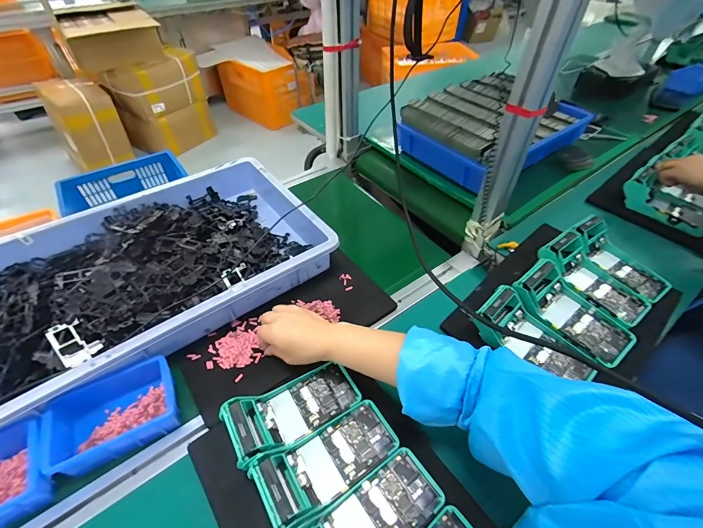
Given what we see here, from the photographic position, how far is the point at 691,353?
0.620 meters

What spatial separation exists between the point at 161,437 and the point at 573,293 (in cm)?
63.6

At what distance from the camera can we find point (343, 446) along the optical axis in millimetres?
427

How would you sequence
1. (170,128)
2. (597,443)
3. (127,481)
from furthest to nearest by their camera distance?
1. (170,128)
2. (127,481)
3. (597,443)

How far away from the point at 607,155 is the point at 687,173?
31.7cm

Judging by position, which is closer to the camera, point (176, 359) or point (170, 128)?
point (176, 359)

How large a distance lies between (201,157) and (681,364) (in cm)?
254.6

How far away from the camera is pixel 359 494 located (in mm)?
391

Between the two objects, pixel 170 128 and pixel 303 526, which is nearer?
pixel 303 526

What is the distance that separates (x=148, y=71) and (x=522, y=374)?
2.307 m

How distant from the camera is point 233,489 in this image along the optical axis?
1.338 feet

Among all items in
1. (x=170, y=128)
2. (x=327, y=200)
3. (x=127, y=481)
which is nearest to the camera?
(x=127, y=481)

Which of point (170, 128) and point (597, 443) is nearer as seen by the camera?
point (597, 443)

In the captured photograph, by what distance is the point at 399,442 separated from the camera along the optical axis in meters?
0.428

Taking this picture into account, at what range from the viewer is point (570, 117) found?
2.668 ft

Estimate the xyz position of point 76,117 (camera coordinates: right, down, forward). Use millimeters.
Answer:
(-1456, -772, 1803)

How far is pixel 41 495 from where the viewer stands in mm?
396

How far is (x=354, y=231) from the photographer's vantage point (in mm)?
1048

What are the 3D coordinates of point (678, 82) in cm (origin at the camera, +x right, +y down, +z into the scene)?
(77.9, -43.1, 81.2)

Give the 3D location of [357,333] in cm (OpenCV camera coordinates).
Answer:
(0.8, 9.2, 45.5)

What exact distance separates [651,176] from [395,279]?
650 millimetres

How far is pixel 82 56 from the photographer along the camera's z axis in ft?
5.809

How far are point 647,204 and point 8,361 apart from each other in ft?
3.585
